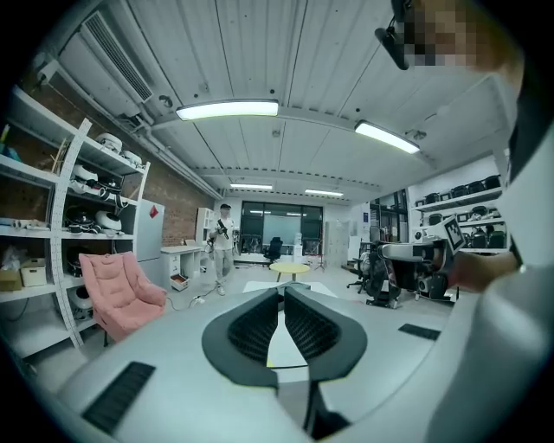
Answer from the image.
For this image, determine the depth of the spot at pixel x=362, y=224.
536.1 cm
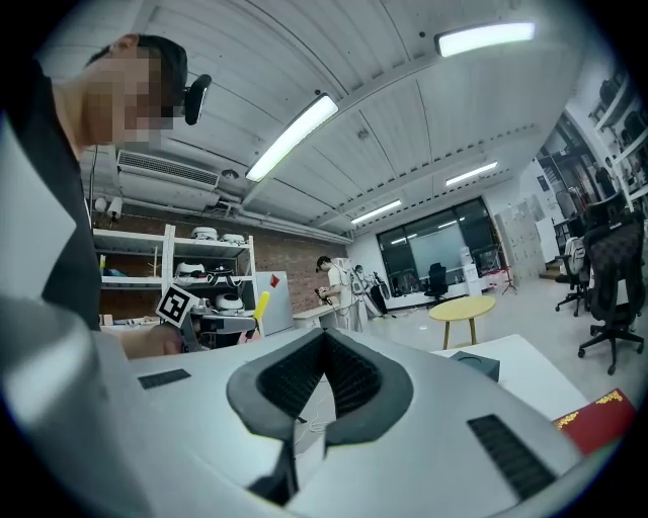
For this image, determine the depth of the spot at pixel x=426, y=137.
175.9 cm
